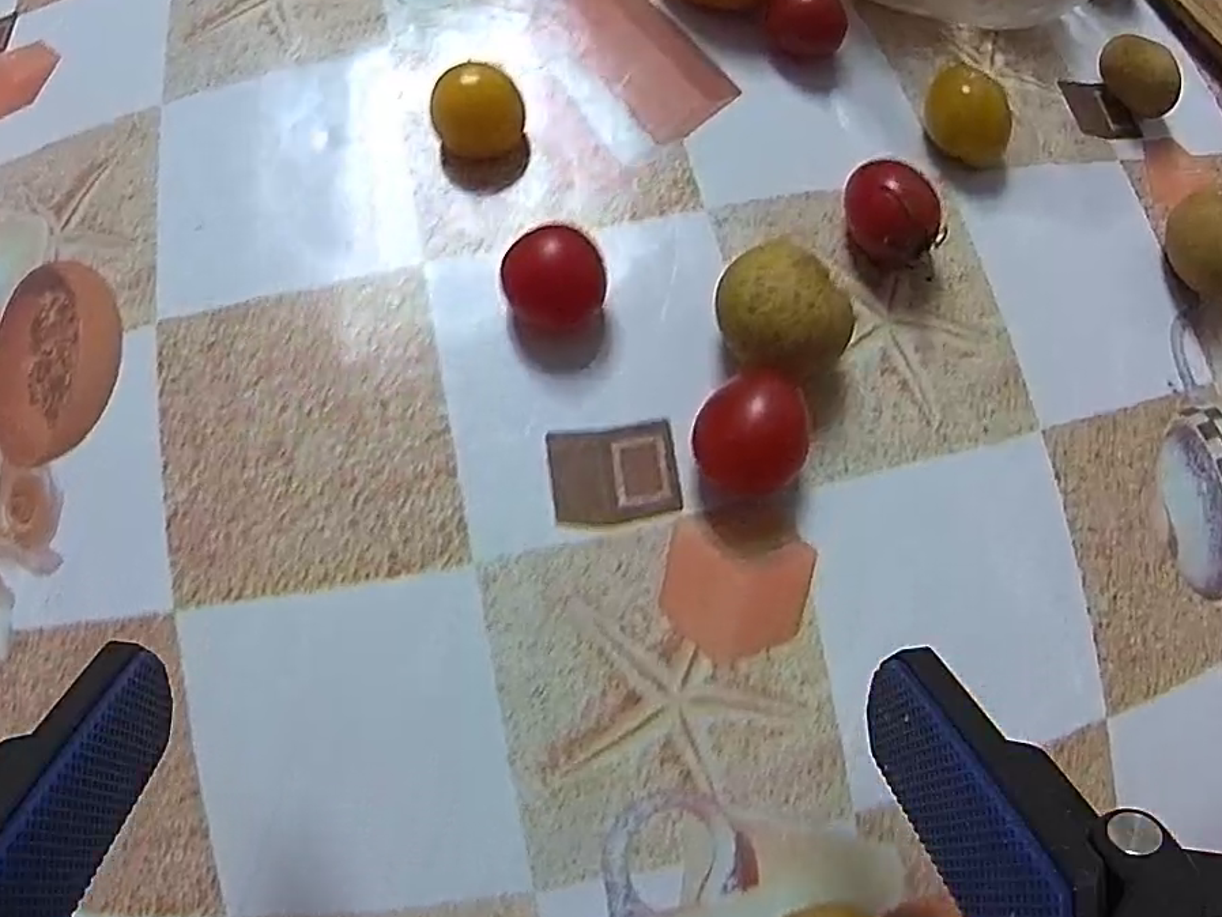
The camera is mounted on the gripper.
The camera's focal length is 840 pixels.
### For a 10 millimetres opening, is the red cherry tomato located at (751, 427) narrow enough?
no

